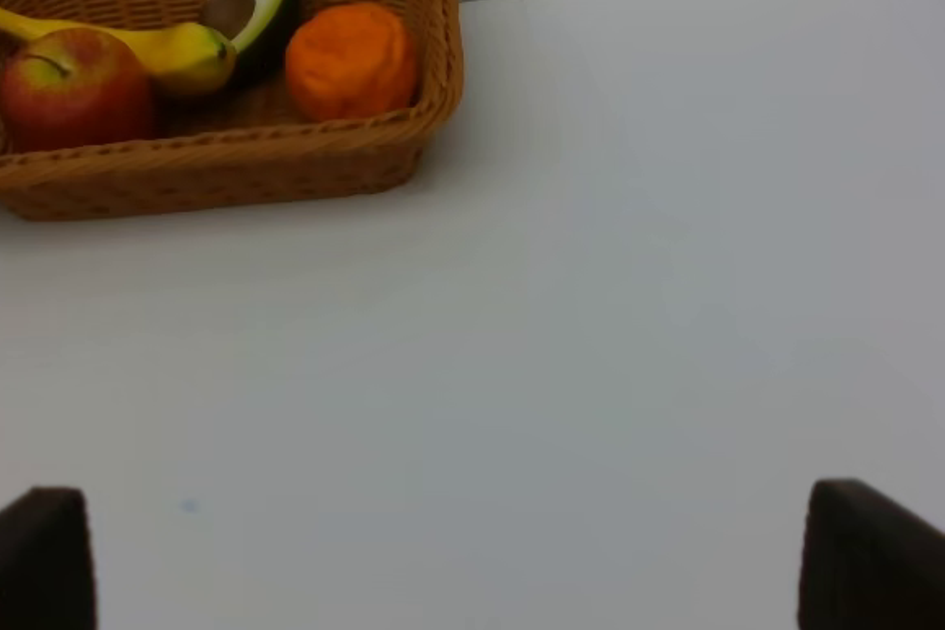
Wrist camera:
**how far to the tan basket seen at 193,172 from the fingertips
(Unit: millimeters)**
Something like 413 millimeters.

